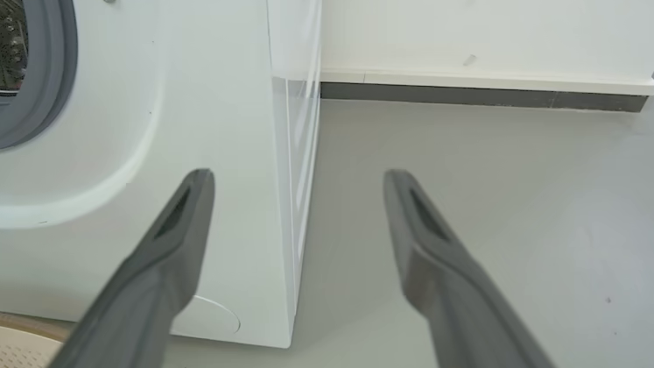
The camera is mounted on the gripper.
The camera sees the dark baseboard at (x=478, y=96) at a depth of 94.6 cm.
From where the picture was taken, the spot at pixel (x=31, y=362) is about 45.6 cm away.
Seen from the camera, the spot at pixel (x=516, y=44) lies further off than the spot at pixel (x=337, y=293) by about 22.6 cm.
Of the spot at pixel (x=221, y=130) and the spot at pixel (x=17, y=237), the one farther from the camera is the spot at pixel (x=17, y=237).
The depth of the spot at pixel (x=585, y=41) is 84.5 cm.
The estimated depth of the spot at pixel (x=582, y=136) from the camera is 90.2 cm.
